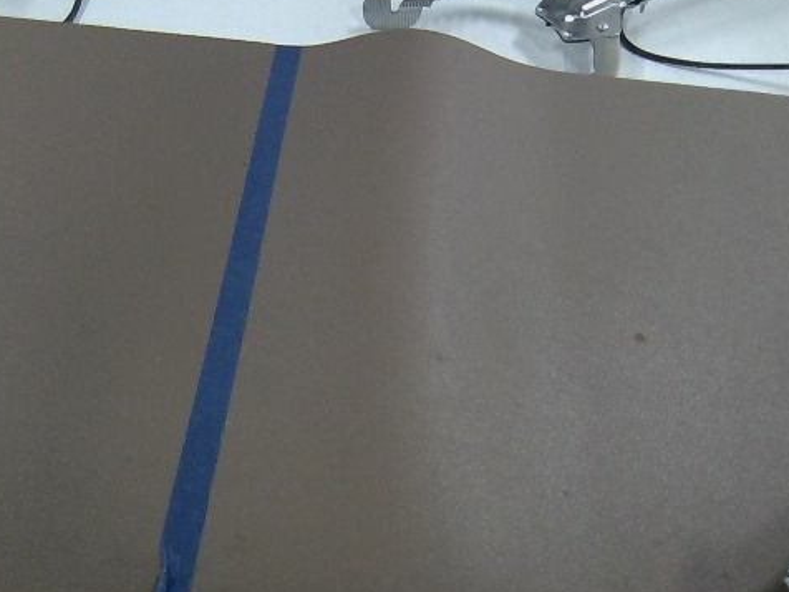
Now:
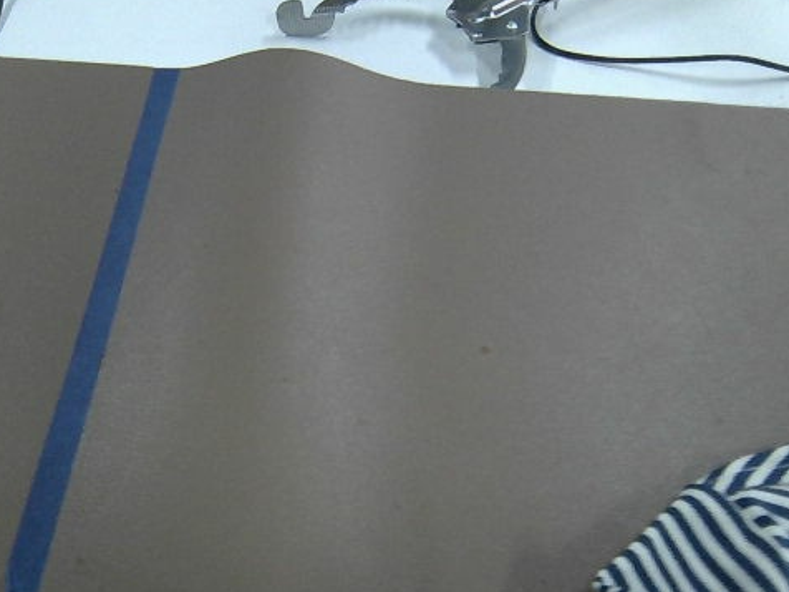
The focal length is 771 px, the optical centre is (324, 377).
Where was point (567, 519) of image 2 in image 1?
[741, 513]
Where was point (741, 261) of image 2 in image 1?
out of view
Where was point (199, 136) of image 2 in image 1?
[329, 114]
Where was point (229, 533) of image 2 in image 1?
[390, 515]
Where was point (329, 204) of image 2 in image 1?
[467, 186]
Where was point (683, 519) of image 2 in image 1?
out of view
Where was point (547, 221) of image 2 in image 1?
[693, 210]
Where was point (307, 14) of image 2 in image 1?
[394, 7]
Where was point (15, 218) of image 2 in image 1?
[145, 188]
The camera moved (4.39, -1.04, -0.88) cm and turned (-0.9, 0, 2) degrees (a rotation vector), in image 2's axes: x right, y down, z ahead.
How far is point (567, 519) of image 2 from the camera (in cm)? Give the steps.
Same point in image 1: (741, 513)
Lens distortion: small
Corrected for the turn = (741, 513) rotated by (0.9, 0, -2) degrees = (744, 486)
Disparity in x = 744 - 567 = 177 px
Pixels from centre = 744 - 324 = 420 px
Depth = (focal length · move right - pixels from centre · move ahead) / disparity = (771 · 4.39 - 420 · (-0.88)) / 177 = (3384.69 - (-369.6)) / 177 = 3754.29 / 177 = 21.2 cm
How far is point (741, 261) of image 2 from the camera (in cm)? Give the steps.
Same point in image 1: out of view, so can't triangulate
Estimated depth ≈ 25.6 cm
